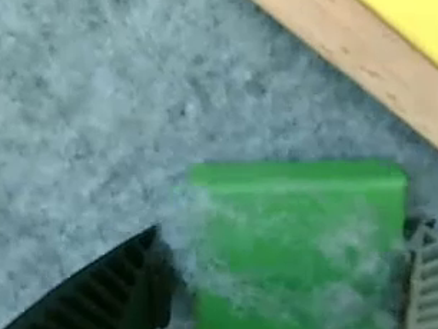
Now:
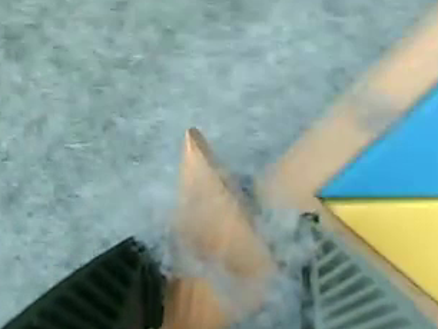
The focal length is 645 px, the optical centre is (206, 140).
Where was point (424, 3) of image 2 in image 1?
out of view
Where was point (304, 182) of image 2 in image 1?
out of view
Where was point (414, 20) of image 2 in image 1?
out of view
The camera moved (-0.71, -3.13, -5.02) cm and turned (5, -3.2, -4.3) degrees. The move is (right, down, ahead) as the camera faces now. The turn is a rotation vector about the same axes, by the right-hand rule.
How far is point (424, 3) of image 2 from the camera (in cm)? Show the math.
In image 1: out of view, so can't triangulate
Estimated depth ≈ 13.2 cm
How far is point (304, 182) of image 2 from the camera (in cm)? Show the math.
In image 1: out of view, so can't triangulate
Estimated depth ≈ 13.8 cm
